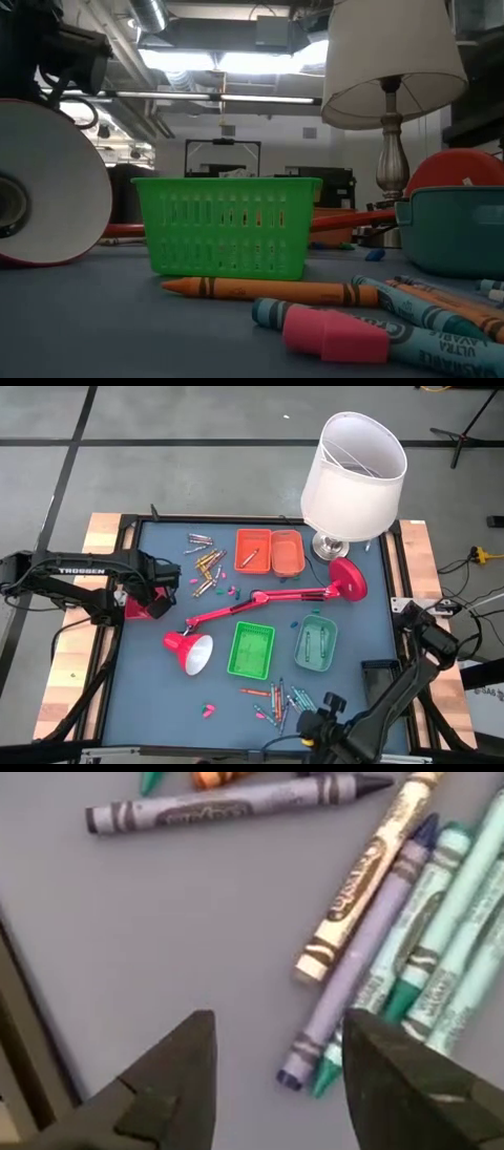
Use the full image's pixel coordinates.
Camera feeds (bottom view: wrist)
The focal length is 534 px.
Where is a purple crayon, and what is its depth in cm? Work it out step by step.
Position in the image: (234, 802)
Edges: (85, 822), (392, 782)
Apparent span = √((392 - 85)² + (822 - 782)²) = 310 px
True span ≈ 9.2 cm
Depth = focal length × true span / apparent span = 534 × 9.2 / 310 = 15.8 cm
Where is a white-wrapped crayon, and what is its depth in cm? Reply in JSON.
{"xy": [372, 866], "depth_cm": 15.7}
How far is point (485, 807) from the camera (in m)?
0.16
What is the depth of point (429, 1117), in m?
0.07
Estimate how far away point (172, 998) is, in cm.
16.2
